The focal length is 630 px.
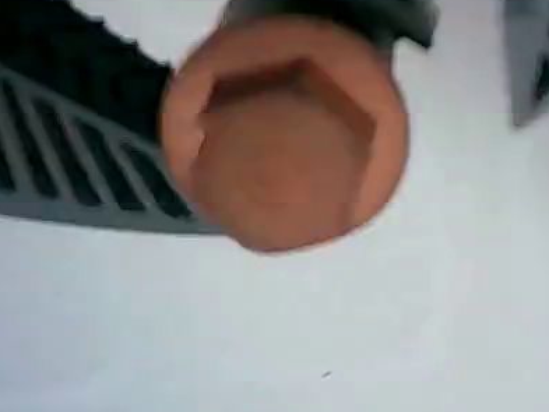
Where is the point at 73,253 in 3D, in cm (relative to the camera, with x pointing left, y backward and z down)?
(7.4, -23.2, 1.7)

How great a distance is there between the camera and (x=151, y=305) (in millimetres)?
230

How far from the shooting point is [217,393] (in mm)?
220

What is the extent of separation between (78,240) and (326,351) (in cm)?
10.1

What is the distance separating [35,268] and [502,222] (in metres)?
0.17

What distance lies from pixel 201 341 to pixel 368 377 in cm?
6.4

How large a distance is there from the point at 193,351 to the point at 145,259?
0.04 m

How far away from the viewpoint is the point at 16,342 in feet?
0.70

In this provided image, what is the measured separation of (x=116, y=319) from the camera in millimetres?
225

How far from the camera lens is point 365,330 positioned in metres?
0.24

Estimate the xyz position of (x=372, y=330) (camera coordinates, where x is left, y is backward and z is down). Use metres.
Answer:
(-0.038, -0.241, 0.048)

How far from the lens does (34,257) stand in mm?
229

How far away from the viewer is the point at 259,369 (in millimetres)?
227

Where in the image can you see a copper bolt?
(284, 137)

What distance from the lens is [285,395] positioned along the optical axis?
22.4cm
